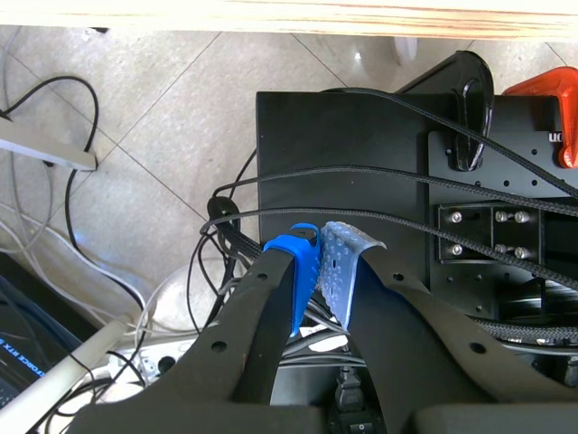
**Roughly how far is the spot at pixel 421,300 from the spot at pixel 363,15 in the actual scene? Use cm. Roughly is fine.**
About 8 centimetres.

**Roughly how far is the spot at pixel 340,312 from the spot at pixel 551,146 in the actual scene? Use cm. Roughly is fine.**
About 35 centimetres.

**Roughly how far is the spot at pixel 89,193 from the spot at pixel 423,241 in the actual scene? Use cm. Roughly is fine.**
About 70 centimetres.

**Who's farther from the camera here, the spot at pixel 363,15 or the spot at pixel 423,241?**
The spot at pixel 423,241.

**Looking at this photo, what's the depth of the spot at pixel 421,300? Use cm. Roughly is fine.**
About 8 centimetres.

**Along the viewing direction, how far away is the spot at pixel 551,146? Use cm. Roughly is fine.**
About 34 centimetres.

